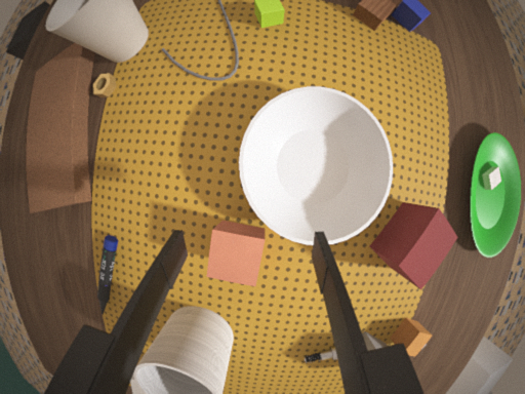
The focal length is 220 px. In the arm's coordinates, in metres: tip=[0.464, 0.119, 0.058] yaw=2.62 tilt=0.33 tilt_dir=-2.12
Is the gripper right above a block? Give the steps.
Block: pixel (236, 252)
Where the gripper would land: (255, 215)
Error right in the picture ≈ -0.013 m
Error up in the picture ≈ -0.021 m
Picture right, in the arm's axes = (cos(yaw), sin(yaw)) = (cos(2.62), sin(2.62)) = (-0.867, 0.498)
Picture up, in the arm's axes = (-sin(yaw), cos(yaw)) = (-0.498, -0.867)
Move = error right * picture right + error up * picture up = -0.013 * (-0.867, 0.498) + (-0.021) * (-0.498, -0.867) = (0.022, 0.012) m
Target = tip + move = (0.464, 0.119) + (0.022, 0.012) = (0.486, 0.131) m
Distance to move = sqrt(0.022^2 + 0.012^2) = 0.025 m
Lined up (within 0.02 m)? 0.025 >= 0.02, so no
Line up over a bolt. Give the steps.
Bolt: pixel (322, 355)
Where the gripper would land: (255, 215)
Error right in the picture ≈ 0.075 m
Error up in the picture ≈ -0.162 m
Picture right, in the arm's axes = (cos(yaw), sin(yaw)) = (cos(2.62), sin(2.62)) = (-0.867, 0.498)
Picture up, in the arm's axes = (-sin(yaw), cos(yaw)) = (-0.498, -0.867)
Move = error right * picture right + error up * picture up = 0.075 * (-0.867, 0.498) + (-0.162) * (-0.498, -0.867) = (0.016, 0.178) m
Target = tip + move = (0.464, 0.119) + (0.016, 0.178) = (0.480, 0.297) m
Distance to move = sqrt(0.016^2 + 0.178^2) = 0.179 m
Lined up before moving (within 0.02 m)? 0.179 >= 0.02, so no
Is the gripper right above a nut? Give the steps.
Nut: pixel (101, 83)
Where the gripper would land: (255, 215)
Error right in the picture ≈ -0.184 m
Error up in the picture ≈ 0.153 m
Picture right, in the arm's axes = (cos(yaw), sin(yaw)) = (cos(2.62), sin(2.62)) = (-0.867, 0.498)
Picture up, in the arm's axes = (-sin(yaw), cos(yaw)) = (-0.498, -0.867)
Move = error right * picture right + error up * picture up = -0.184 * (-0.867, 0.498) + 0.153 * (-0.498, -0.867) = (0.083, -0.224) m
Target = tip + move = (0.464, 0.119) + (0.083, -0.224) = (0.547, -0.105) m
Distance to move = sqrt(0.083^2 + (-0.224)^2) = 0.239 m
Lined up (within 0.02 m)? 0.239 >= 0.02, so no
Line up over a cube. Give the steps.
Cube: pixel (269, 12)
Where the gripper would land: (255, 215)
Error right in the picture ≈ 0.013 m
Error up in the picture ≈ 0.201 m
Picture right, in the arm's axes = (cos(yaw), sin(yaw)) = (cos(2.62), sin(2.62)) = (-0.867, 0.498)
Picture up, in the arm's axes = (-sin(yaw), cos(yaw)) = (-0.498, -0.867)
Move = error right * picture right + error up * picture up = 0.013 * (-0.867, 0.498) + 0.201 * (-0.498, -0.867) = (-0.111, -0.168) m
Target = tip + move = (0.464, 0.119) + (-0.111, -0.168) = (0.353, -0.049) m
Distance to move = sqrt((-0.111)^2 + (-0.168)^2) = 0.201 m
Lined up before moving (within 0.02 m)? 0.201 >= 0.02, so no
